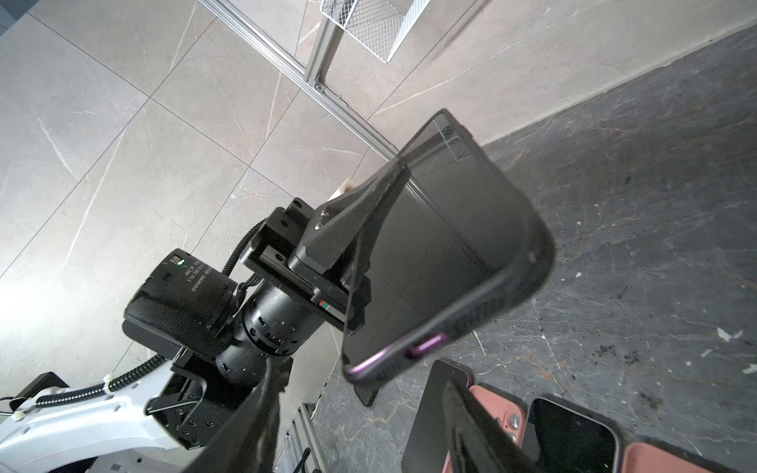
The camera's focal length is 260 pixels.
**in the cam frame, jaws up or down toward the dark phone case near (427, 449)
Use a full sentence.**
Seen from the hand camera, aiming at the dark phone case near (427, 449) calls for a shift down.

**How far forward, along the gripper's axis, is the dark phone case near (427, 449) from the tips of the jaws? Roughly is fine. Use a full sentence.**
Only counting the approach direction, the dark phone case near (427, 449) is forward of the fingertip plane by 5 in.

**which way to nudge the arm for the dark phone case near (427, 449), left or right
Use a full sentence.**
With respect to the fingers, the dark phone case near (427, 449) is located on the right.

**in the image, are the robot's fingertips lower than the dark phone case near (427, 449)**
No.

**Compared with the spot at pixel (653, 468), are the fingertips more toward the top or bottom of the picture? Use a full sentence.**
The fingertips are nearer the top of the picture than the spot at pixel (653, 468).

